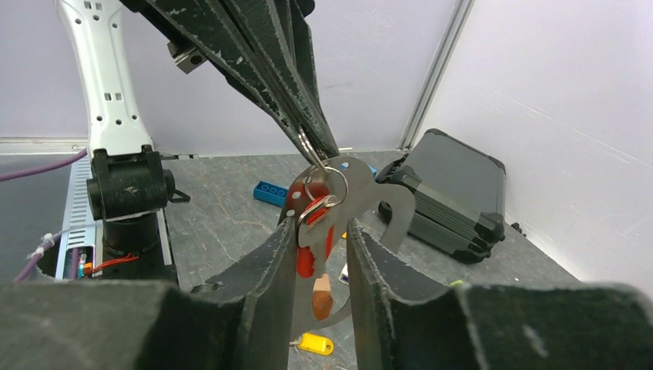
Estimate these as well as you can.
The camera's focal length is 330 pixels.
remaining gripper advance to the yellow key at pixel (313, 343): 25 mm
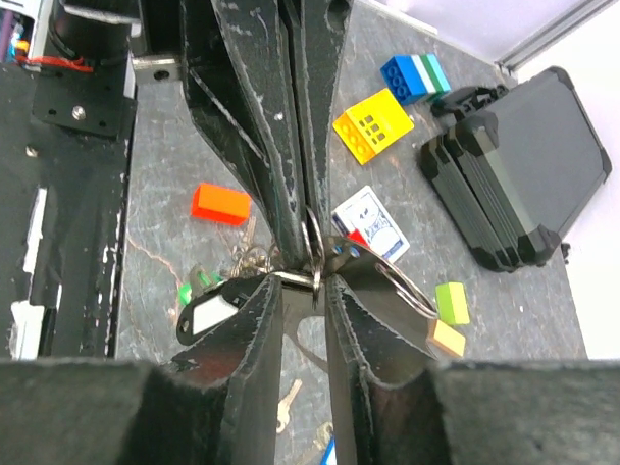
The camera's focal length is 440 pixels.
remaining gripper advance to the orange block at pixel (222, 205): 203 mm
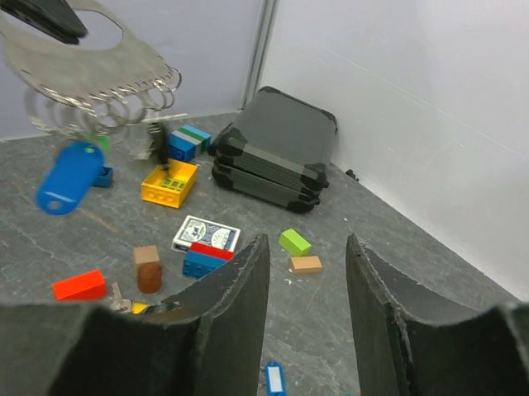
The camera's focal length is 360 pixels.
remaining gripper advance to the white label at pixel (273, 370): 30 mm
